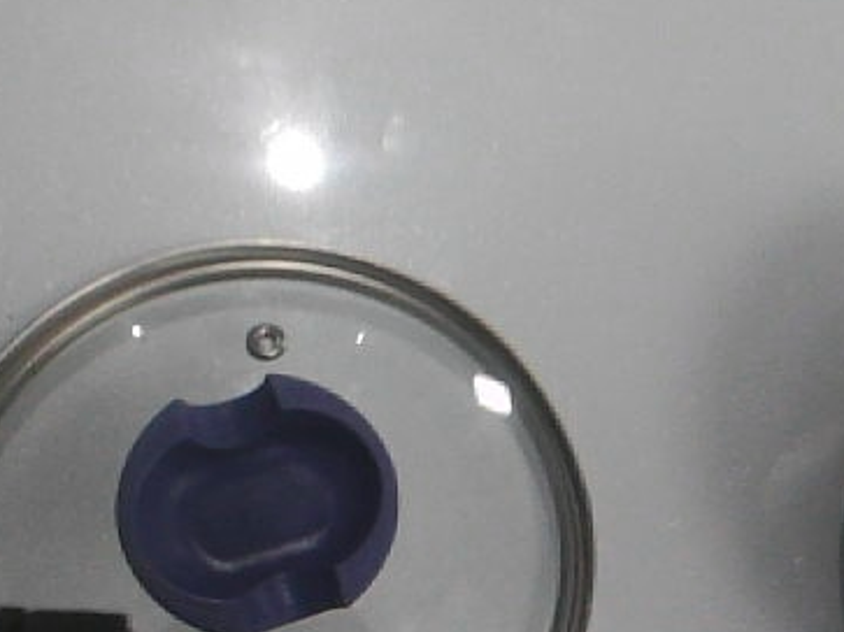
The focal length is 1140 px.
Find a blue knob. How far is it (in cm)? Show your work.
Pixel: (259, 503)
Edges: (121, 544), (393, 471)
Span in pixels = √((393 - 121)² + (544 - 471)²) = 282 px
Real span ≈ 6.1 cm
Depth = focal length · real span / span in pixels = 1140 · 6.1 / 282 = 24.7 cm
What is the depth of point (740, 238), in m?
0.358
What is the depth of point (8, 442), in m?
0.310
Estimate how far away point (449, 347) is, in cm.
33.5
